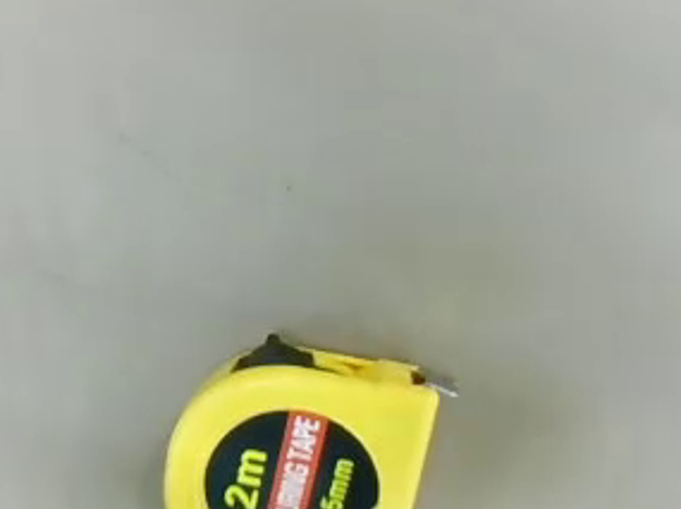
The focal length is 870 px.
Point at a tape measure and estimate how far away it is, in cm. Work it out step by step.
Pixel: (297, 450)
Edge pixels: (176, 431), (411, 503)
Size in pixels = √((411 - 176)² + (503 - 431)²) = 246 px
Actual size ≈ 5.5 cm
Depth = focal length · actual size / size in pixels = 870 · 5.5 / 246 = 19.5 cm
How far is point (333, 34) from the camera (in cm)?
18.4
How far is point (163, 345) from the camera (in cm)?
20.5
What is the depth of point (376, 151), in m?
0.191
